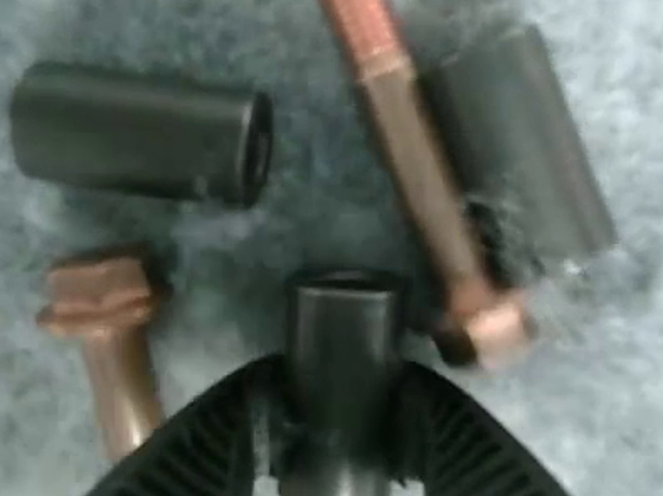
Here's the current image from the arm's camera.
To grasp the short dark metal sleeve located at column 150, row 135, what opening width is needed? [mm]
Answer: 17 mm
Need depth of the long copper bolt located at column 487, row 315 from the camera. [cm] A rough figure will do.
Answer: 11 cm
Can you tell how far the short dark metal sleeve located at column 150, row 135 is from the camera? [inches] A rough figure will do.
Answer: 4 in
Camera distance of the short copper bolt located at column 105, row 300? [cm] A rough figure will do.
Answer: 11 cm
